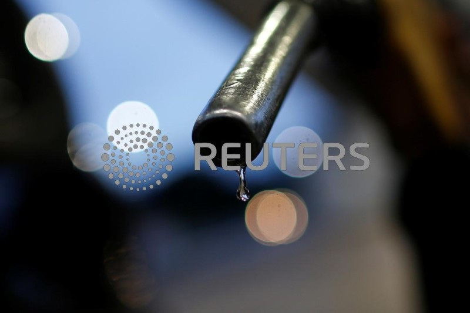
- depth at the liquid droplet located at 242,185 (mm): 221
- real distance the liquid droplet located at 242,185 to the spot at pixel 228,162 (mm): 24
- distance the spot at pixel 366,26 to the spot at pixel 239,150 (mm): 135
